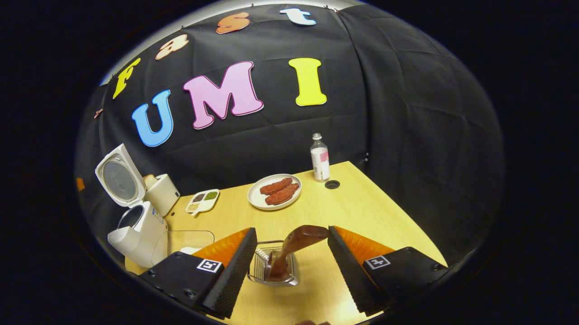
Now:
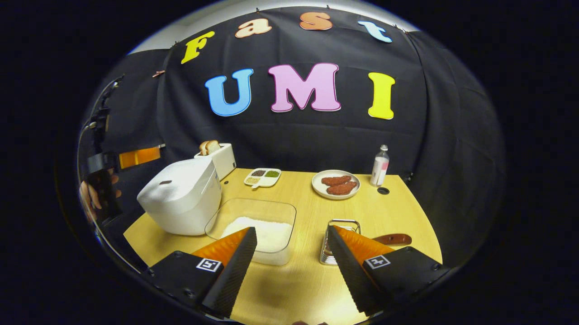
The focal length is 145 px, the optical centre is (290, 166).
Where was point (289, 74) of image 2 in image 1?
[203, 85]
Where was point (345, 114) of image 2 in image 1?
[271, 112]
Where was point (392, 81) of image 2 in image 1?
[318, 63]
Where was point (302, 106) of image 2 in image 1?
[223, 116]
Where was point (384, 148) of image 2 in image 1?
[317, 137]
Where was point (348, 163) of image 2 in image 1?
[290, 163]
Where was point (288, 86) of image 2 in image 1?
[205, 98]
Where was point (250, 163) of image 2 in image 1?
[193, 188]
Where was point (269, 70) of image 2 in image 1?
[184, 86]
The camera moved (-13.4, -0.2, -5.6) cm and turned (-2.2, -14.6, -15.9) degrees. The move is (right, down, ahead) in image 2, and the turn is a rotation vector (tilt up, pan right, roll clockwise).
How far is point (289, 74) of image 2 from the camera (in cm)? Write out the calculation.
In image 1: (203, 85)
Lens distortion: too large to triangulate
Depth ≈ 59.5 cm
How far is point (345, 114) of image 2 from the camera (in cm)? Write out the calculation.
In image 1: (271, 112)
Lens distortion: too large to triangulate
Depth ≈ 65.1 cm
